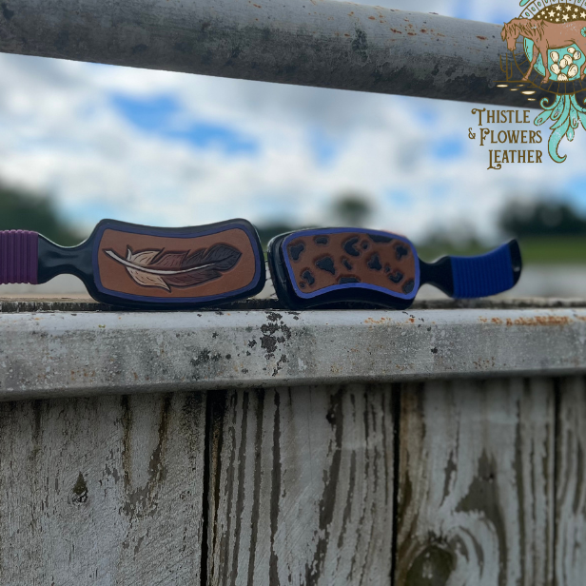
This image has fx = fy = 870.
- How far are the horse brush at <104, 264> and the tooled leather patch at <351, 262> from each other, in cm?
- About 17.0 cm.
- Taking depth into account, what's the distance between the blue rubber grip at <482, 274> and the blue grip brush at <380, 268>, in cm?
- About 10.3 cm.
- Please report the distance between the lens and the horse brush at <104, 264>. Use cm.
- About 54.8 cm.
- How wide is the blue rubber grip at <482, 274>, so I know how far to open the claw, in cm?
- About 3.2 cm.
